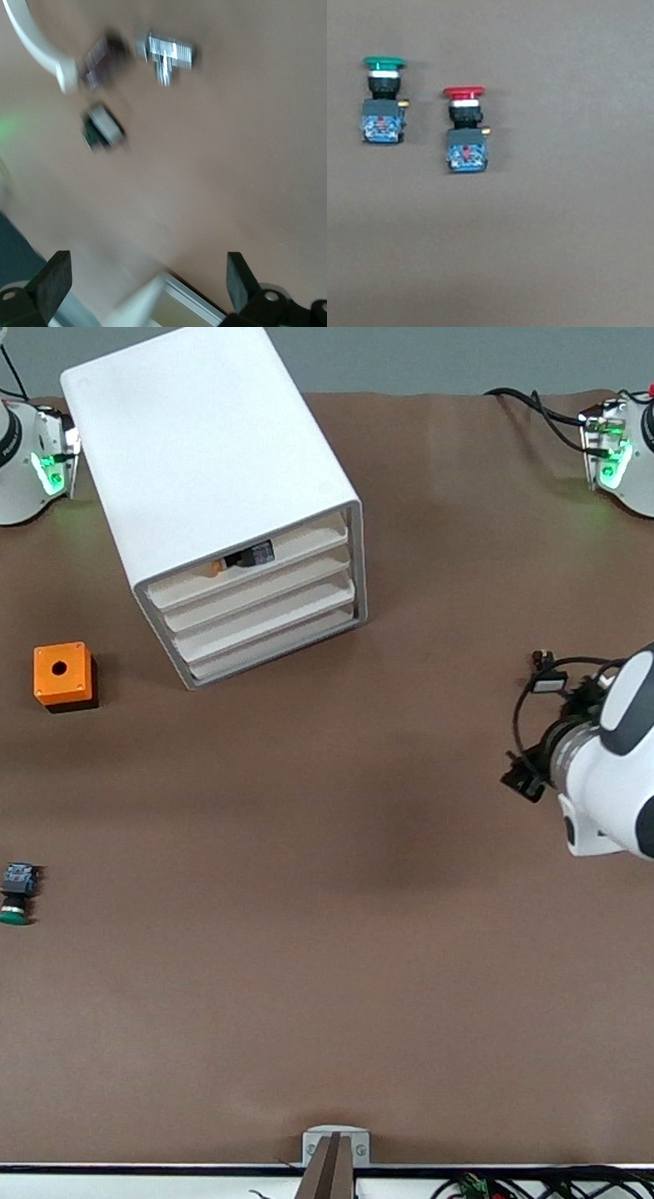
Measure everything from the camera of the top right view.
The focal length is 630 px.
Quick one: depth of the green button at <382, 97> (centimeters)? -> Roughly 58.0 centimeters.
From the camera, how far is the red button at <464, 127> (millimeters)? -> Roughly 576 millimeters.
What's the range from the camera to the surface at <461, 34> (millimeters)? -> Roughly 590 millimeters.
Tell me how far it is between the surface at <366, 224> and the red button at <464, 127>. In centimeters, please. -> Roughly 13.6 centimeters.
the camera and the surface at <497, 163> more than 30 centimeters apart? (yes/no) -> Yes.
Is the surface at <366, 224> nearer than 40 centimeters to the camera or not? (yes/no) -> No.
